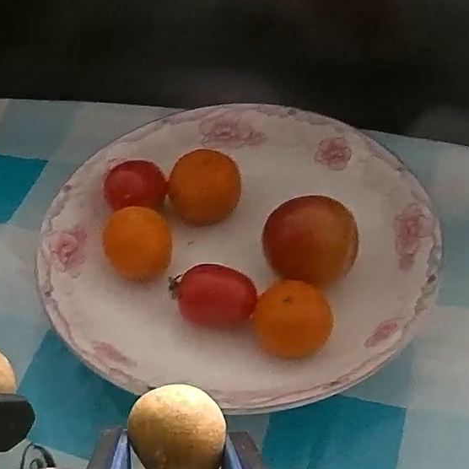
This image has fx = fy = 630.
Which way sideways should the floral plate @ (123, 328) move so that it sits halfway across the photo horizontally?
=> Right
Does the small red tomato @ (212, 294) measure wider than 2 centimetres?
=> Yes
Given the floral plate @ (123, 328), is the small red tomato @ (212, 294) left or right of it in the image?
=> Right
